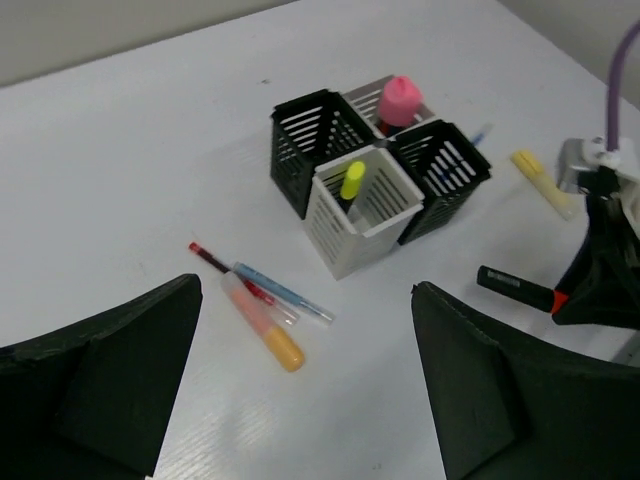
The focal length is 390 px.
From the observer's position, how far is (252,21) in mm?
626

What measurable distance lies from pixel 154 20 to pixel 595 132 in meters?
0.688

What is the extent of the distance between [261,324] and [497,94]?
527mm

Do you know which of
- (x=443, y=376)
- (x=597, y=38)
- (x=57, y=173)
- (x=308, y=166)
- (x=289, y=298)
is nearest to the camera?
(x=443, y=376)

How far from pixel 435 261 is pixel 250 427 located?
27.1 centimetres

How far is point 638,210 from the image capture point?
0.949ft

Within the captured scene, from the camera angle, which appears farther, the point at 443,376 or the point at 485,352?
the point at 443,376

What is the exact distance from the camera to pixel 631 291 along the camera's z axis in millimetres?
299

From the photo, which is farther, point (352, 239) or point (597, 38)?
point (597, 38)

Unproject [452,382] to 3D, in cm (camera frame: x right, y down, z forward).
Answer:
(3.6, 3.7, 10.5)

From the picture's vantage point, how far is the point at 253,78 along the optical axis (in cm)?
56.6

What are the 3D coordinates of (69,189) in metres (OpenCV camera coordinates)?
(-0.285, -0.061, 0.442)

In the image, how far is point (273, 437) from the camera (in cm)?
35.4

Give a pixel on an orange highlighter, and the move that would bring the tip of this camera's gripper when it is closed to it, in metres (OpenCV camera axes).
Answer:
[265, 325], offset (-0.048, 0.064, 0.240)

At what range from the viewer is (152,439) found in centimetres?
11.1

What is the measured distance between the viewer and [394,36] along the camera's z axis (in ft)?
2.167

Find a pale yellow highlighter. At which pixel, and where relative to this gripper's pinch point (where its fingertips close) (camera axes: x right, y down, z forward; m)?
(543, 182), offset (0.313, -0.100, 0.386)

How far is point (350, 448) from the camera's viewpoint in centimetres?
35.9

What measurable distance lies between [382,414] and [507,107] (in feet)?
1.659

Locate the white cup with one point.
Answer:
[372, 222]
